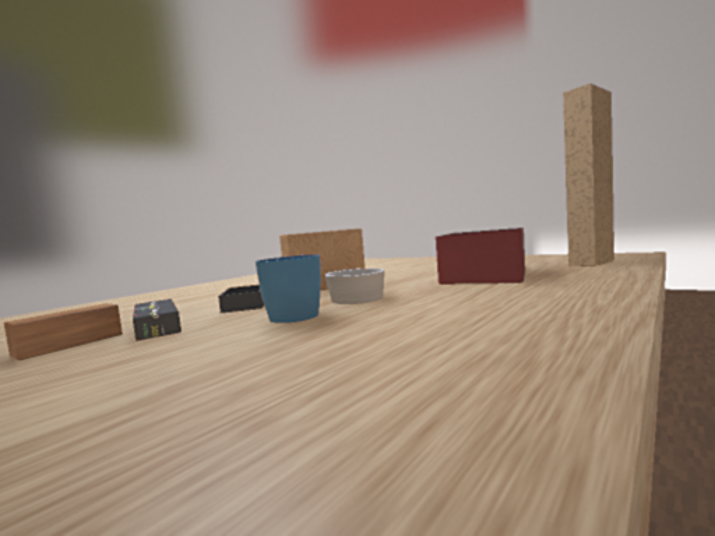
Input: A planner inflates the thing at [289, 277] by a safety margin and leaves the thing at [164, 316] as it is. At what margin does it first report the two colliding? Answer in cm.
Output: 7 centimeters.
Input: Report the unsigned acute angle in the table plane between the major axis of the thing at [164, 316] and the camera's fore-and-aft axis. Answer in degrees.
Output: 30°.
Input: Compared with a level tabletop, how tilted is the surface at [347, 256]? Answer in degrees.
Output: 90°.
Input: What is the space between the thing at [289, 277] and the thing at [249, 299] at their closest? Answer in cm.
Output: 4 centimeters.
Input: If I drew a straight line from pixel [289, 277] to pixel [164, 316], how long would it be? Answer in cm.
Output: 10 centimeters.
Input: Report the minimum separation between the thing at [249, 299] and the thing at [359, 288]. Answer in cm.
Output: 7 centimeters.
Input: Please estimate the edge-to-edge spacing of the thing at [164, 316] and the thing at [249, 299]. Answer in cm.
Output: 4 centimeters.
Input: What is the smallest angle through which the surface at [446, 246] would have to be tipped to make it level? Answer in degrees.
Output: 90°.
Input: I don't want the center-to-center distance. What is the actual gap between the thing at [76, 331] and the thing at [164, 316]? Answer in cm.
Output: 1 centimeter.
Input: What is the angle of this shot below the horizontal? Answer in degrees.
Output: 6°.
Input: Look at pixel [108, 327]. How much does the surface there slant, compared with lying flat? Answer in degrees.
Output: 90°.
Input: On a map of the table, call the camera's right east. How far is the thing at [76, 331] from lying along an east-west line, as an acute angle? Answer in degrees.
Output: 54°.
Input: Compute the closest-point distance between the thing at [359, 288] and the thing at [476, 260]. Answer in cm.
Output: 8 centimeters.
